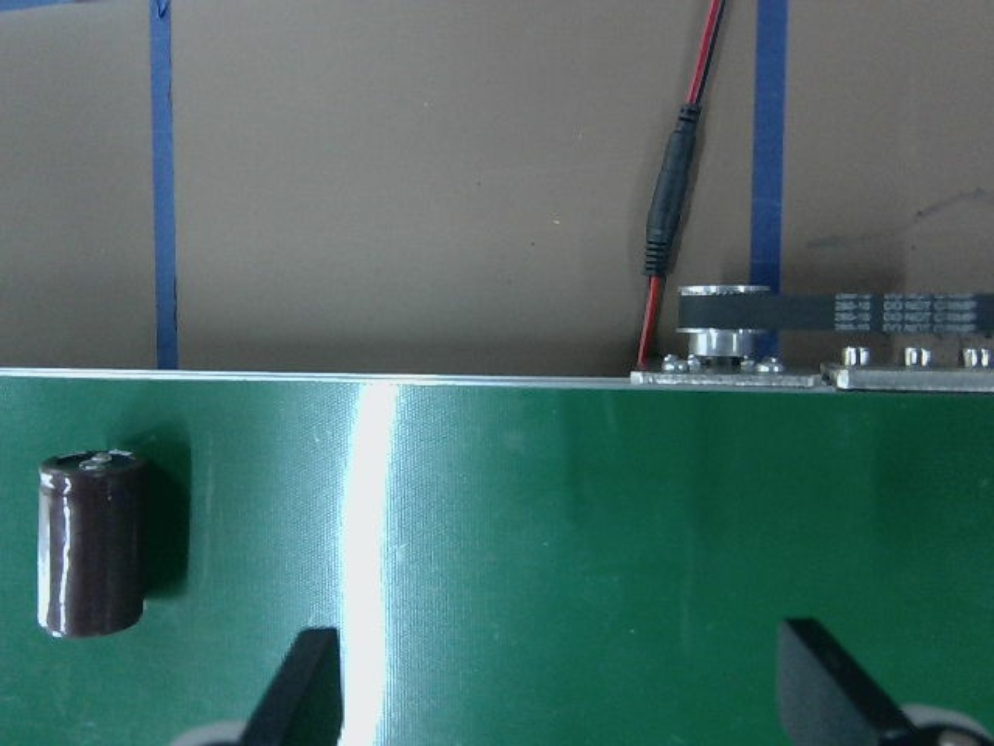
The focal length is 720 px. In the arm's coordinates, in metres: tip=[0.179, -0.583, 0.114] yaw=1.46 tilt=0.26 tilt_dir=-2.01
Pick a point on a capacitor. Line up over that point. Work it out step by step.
Capacitor: pixel (90, 490)
Spot straight below the gripper: (585, 575)
Offset right in the image ≈ -0.154 m
Offset up in the image ≈ 0.024 m
Image right, in the arm's axes = (cos(yaw), sin(yaw)) = (cos(1.46), sin(1.46)) = (0.111, 0.994)
Image up, in the arm's axes = (-sin(yaw), cos(yaw)) = (-0.994, 0.111)
Move = offset right × image right + offset up × image up = -0.154 × (0.111, 0.994) + 0.024 × (-0.994, 0.111) = (-0.041, -0.150) m
Target = tip + move = (0.179, -0.583) + (-0.041, -0.150) = (0.138, -0.733) m
Distance to move = √((-0.041)² + (-0.150)²) = 0.156 m
Lined up to begin with (within 0.02 m)? 0.156 ≥ 0.02, so no
